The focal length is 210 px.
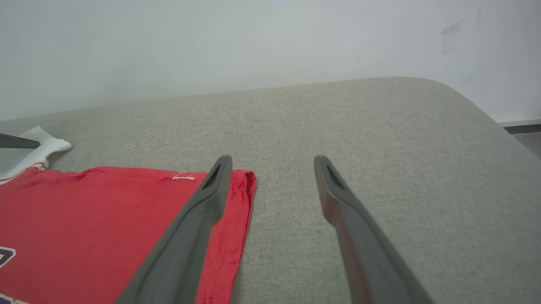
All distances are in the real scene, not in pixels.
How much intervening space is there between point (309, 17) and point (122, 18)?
1.282 ft

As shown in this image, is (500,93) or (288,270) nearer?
(288,270)

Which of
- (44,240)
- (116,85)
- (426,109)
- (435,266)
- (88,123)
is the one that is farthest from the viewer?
(116,85)

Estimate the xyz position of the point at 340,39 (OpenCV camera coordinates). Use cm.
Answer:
(15.7, -24.5, 45.5)

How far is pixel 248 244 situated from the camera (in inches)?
6.74

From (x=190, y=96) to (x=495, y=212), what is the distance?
0.439 m

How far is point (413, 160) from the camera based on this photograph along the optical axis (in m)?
0.218

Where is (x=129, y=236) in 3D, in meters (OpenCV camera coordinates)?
(-0.126, 0.077, 0.182)

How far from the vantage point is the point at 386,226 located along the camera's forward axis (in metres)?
0.172

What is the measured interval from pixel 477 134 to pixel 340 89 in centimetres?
18.9

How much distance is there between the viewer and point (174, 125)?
301 millimetres

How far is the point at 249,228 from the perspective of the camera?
0.180 metres

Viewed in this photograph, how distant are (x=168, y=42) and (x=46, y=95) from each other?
41.8cm

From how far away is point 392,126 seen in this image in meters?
0.258

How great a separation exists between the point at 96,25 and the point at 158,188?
455 mm

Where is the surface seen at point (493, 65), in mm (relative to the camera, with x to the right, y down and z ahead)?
(559, -213, 488)

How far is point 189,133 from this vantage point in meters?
0.282

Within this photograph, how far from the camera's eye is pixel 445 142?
23.5 cm

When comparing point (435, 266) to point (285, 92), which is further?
point (285, 92)

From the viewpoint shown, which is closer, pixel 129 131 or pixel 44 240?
pixel 44 240

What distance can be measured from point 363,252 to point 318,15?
0.481m

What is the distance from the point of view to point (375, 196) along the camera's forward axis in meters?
0.192

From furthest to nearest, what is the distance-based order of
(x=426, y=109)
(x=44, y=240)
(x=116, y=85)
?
1. (x=116, y=85)
2. (x=426, y=109)
3. (x=44, y=240)
